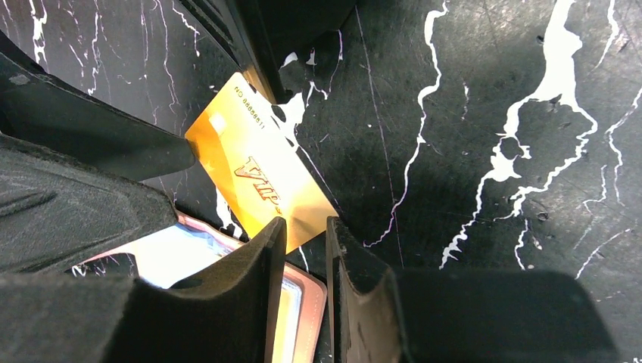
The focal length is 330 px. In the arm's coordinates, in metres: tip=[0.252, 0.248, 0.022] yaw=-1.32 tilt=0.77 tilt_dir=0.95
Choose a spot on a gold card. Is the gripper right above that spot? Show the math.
Gold card: pixel (257, 173)
Going straight down, the gripper lands at: (314, 217)
Offset right in the picture ≈ -0.033 m
Offset up in the picture ≈ 0.017 m
Picture right, in the arm's axes = (cos(yaw), sin(yaw)) = (cos(-1.32), sin(-1.32)) = (0.248, -0.969)
Picture up, in the arm's axes = (-sin(yaw), cos(yaw)) = (0.969, 0.248)
Move = offset right × picture right + offset up × picture up = -0.033 × (0.248, -0.969) + 0.017 × (0.969, 0.248) = (0.008, 0.036) m
Target = tip + move = (0.252, 0.248) + (0.008, 0.036) = (0.260, 0.284) m
Length of the move = √(0.008² + 0.036²) = 0.037 m
Lined up (within 0.02 m)? 0.037 ≥ 0.02, so no
